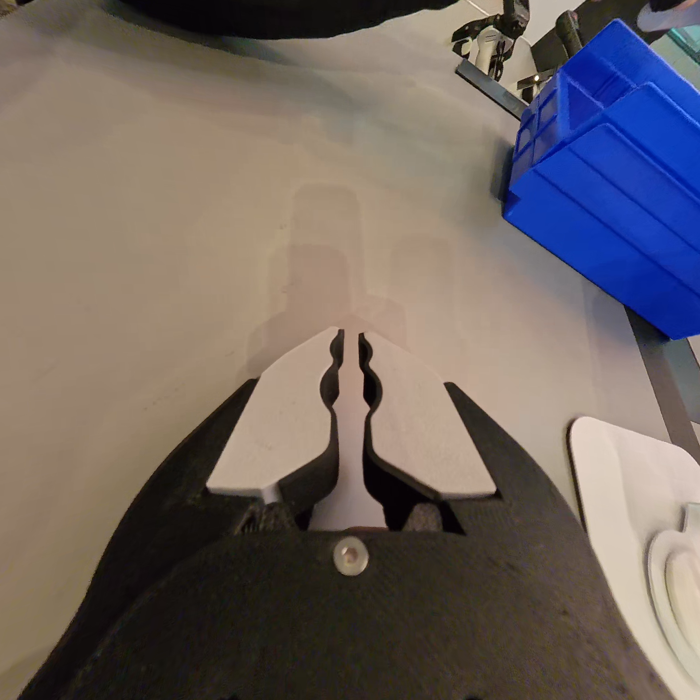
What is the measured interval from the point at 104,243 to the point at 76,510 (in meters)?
0.123

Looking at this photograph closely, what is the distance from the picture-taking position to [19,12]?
184 mm

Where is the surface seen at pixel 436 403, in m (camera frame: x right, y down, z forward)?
(0.026, 0.016, 0.087)

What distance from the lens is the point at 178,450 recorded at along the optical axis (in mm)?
72

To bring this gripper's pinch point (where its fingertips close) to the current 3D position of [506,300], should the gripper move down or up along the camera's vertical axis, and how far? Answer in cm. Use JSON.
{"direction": "up", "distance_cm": 3.6}

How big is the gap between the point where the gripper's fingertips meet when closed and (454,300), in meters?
0.126

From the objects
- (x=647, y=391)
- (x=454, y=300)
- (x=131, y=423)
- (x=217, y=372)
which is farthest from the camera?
(x=647, y=391)

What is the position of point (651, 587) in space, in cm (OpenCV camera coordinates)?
(18.9, 14.9, 18.4)

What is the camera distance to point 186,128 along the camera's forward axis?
0.652ft

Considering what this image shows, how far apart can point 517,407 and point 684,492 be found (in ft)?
0.563

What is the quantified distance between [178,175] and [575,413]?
332mm

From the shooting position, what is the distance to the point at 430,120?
34.1 cm

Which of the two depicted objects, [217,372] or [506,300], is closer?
[217,372]

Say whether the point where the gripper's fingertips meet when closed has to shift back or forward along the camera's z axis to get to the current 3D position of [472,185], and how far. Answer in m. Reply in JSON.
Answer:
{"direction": "forward", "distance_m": 0.173}

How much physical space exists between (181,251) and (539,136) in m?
0.343

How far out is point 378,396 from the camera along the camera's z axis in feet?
0.305

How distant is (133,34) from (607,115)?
354 mm

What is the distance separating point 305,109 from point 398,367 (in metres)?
0.273

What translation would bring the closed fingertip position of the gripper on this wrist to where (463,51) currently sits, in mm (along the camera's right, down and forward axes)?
(233, -604, 456)

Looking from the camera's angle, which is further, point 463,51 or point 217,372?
point 463,51

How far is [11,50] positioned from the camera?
0.171 m

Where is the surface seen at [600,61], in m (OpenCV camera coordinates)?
(0.281, -0.324, 0.329)

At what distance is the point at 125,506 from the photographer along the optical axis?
0.114m

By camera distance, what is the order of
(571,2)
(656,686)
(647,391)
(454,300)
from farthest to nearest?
1. (571,2)
2. (647,391)
3. (454,300)
4. (656,686)

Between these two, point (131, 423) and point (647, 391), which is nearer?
point (131, 423)

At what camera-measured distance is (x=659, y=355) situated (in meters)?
0.327

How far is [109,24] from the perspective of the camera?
0.208 metres
